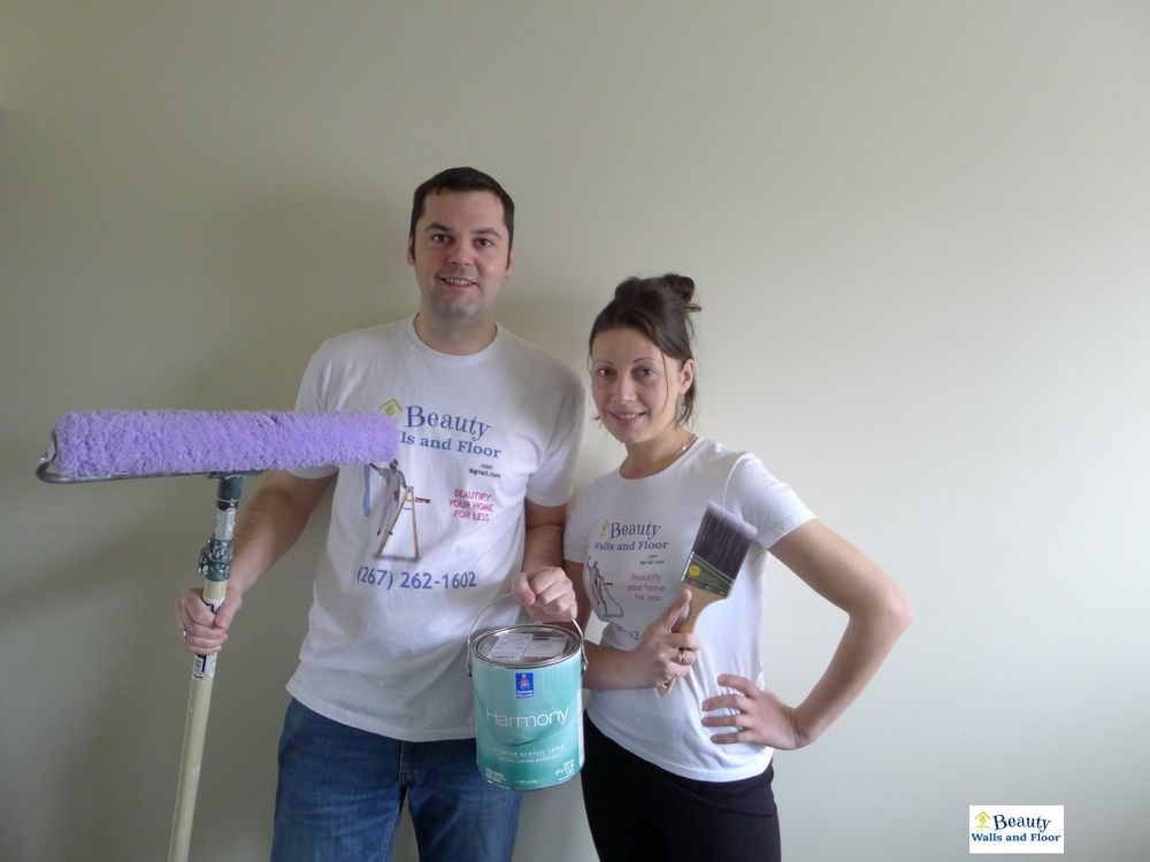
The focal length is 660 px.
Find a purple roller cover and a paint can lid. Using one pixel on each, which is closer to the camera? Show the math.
Purple roller cover: at (215, 440), depth ≈ 85.1 cm
Paint can lid: at (526, 646), depth ≈ 99.0 cm
Comparison: 85.1 < 99.0
Closer: purple roller cover
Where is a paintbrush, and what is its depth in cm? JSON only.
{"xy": [713, 564], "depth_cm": 102.9}
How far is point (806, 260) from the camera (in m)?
1.322
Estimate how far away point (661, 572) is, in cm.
108.5
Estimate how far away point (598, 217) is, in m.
1.335
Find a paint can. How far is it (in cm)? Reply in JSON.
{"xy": [528, 705], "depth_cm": 91.2}
